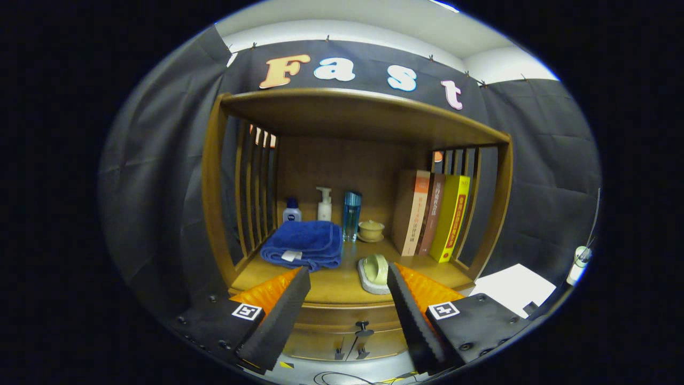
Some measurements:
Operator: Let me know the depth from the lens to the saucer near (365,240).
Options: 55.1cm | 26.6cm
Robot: 55.1cm
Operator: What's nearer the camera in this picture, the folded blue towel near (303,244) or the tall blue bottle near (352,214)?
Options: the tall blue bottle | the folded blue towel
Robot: the folded blue towel
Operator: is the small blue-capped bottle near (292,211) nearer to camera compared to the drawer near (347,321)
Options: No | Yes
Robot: No
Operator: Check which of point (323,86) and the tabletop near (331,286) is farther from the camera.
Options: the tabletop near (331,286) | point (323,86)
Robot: point (323,86)
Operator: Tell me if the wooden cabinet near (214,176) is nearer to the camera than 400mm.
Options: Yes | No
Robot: Yes
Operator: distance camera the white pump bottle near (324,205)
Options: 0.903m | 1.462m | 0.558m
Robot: 0.558m
